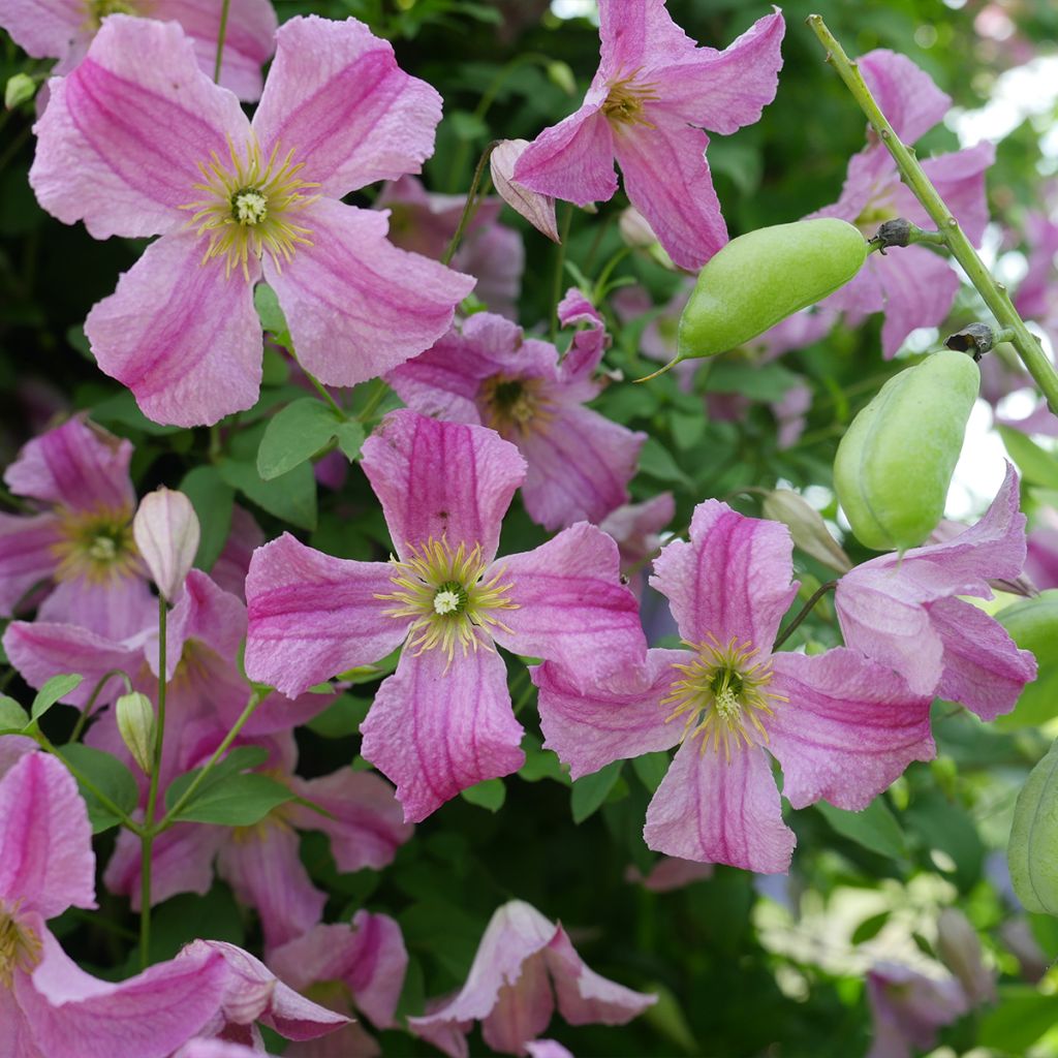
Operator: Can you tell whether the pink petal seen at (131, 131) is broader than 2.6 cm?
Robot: Yes
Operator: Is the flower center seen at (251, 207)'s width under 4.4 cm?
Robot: Yes
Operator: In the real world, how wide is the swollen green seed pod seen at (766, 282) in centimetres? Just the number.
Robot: 1.6
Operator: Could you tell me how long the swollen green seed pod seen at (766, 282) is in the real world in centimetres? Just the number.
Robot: 4.1
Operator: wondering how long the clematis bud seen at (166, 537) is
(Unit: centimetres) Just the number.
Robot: 2.1
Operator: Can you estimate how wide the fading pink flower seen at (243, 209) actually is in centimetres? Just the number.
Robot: 7.9
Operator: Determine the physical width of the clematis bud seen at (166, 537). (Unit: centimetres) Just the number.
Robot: 1.2
